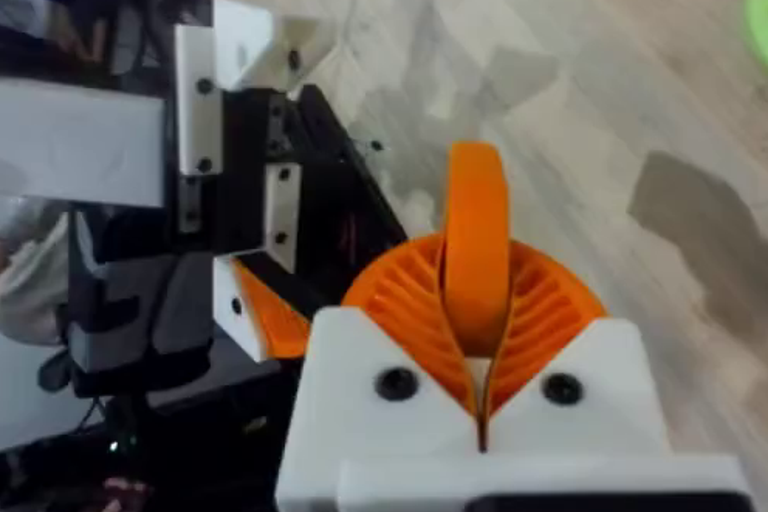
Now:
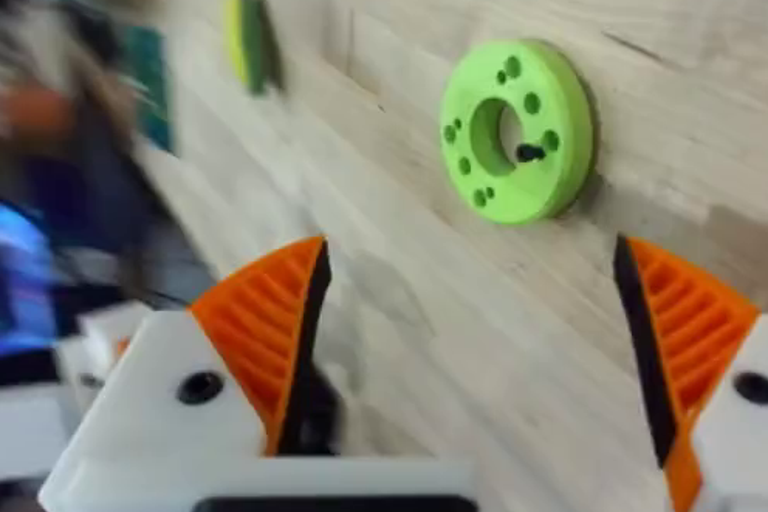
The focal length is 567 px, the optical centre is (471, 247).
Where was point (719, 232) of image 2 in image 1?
out of view
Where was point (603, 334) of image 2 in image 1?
out of view
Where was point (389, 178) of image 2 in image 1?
[606, 0]
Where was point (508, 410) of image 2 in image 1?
[673, 298]
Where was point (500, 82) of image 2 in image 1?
out of view
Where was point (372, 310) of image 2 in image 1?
[506, 148]
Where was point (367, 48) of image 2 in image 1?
out of view
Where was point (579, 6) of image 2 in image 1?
out of view
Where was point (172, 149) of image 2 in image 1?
out of view
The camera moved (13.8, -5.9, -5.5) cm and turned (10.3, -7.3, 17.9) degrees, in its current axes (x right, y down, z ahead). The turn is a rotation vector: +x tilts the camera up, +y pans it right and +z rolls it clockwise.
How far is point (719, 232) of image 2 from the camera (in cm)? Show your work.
Same point in image 1: out of view, so can't triangulate
Estimated depth ≈ 22.9 cm
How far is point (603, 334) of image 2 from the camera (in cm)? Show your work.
Same point in image 1: out of view, so can't triangulate
Estimated depth ≈ 28.1 cm
